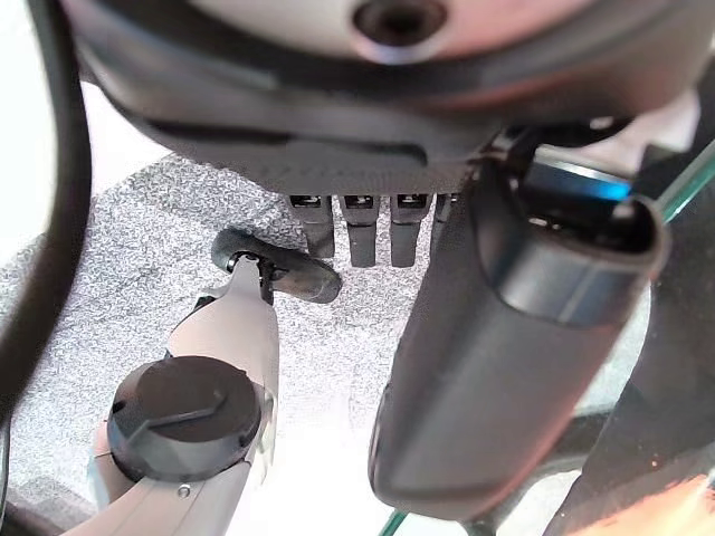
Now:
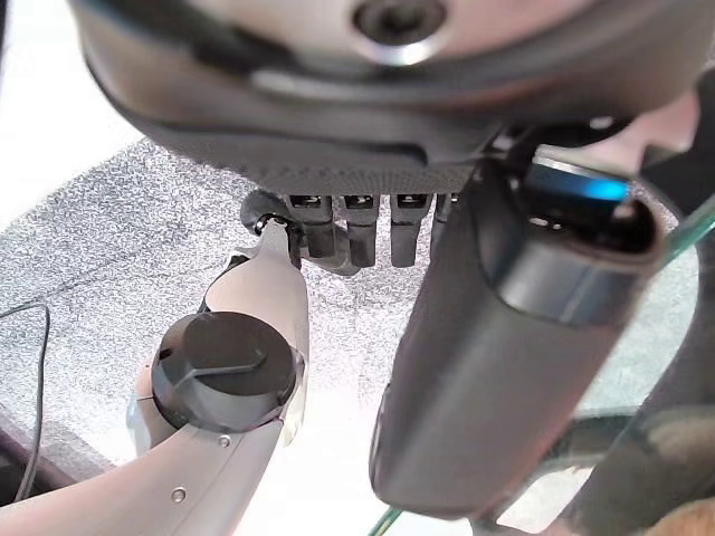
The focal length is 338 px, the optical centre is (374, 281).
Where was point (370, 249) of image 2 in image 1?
on the gripper
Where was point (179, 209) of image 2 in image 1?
[150, 254]
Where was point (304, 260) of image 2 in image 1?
[278, 293]
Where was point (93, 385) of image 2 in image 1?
[80, 437]
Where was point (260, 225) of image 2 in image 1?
[232, 263]
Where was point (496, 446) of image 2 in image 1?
on the gripper
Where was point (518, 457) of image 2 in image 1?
on the gripper
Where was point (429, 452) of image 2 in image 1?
on the gripper
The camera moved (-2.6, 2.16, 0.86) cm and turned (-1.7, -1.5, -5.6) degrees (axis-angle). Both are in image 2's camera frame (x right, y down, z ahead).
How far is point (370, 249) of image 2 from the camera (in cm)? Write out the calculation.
Match in image 1: it moves with the camera, so can't triangulate
Estimated depth ≈ 18.7 cm
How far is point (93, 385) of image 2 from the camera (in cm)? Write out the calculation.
Match in image 1: (80, 437)
Lens distortion: small
With the camera's turn undone = (80, 437) rotated by (1.7, 1.5, 5.6) degrees = (86, 394)
Disparity in y = 394 - 385 = 9 px, too small to triangulate
Estimated depth ≈ 71.8 cm
